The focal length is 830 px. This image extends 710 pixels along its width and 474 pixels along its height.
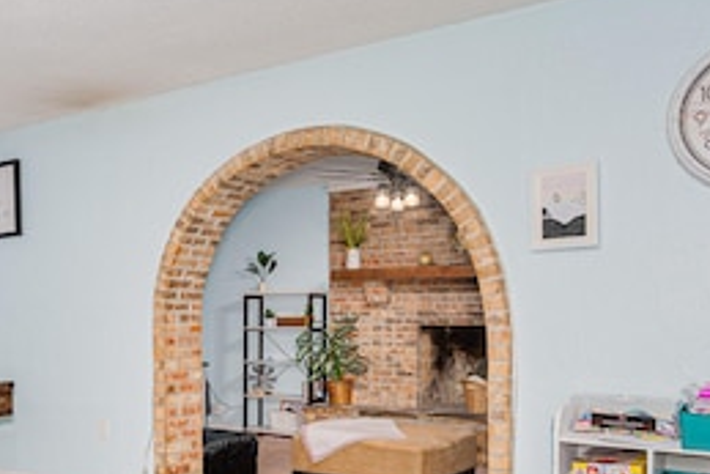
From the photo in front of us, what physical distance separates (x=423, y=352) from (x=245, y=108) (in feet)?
12.9

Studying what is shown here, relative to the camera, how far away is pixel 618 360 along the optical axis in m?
3.63

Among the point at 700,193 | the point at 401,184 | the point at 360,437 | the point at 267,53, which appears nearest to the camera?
the point at 700,193

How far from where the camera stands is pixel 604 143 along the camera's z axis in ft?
12.2

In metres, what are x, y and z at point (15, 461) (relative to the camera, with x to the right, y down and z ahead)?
(-2.34, 1.54, 5.26)

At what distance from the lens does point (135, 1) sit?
3.41 m

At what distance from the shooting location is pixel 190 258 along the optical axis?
4840 mm

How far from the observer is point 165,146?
4832 mm

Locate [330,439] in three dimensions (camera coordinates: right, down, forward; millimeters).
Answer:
(-172, 1356, 5493)

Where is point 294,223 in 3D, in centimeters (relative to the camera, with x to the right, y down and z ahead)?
(-64, -12, 853)

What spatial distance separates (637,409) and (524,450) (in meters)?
0.52

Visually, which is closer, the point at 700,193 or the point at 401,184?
the point at 700,193

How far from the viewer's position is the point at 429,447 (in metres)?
5.31

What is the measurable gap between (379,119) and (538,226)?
927 mm

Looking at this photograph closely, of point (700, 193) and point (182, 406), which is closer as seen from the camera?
point (700, 193)

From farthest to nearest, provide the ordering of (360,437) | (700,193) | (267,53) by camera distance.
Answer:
(360,437)
(267,53)
(700,193)

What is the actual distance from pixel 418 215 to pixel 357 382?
1.66m

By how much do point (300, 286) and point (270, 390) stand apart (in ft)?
3.60

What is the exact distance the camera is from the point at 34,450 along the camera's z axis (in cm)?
518

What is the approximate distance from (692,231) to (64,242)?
3.53m

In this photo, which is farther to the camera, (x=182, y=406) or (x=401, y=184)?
(x=401, y=184)

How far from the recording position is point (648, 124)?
3654mm

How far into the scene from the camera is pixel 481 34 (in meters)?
4.01
